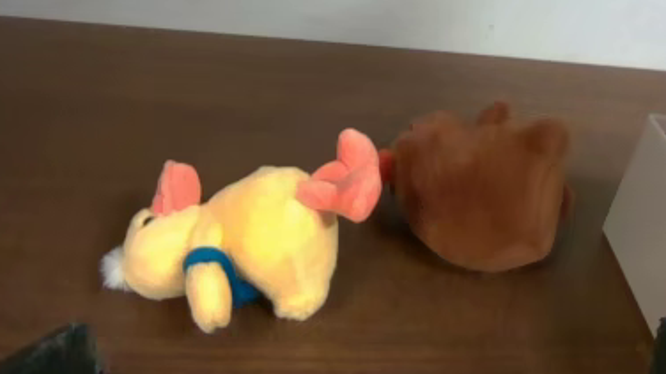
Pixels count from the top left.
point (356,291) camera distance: 13.2 in
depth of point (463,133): 13.3 in
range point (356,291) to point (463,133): 4.4 in
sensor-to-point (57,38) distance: 23.4 in
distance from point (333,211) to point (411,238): 3.3 in
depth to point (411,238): 14.7 in
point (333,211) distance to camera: 12.1 in
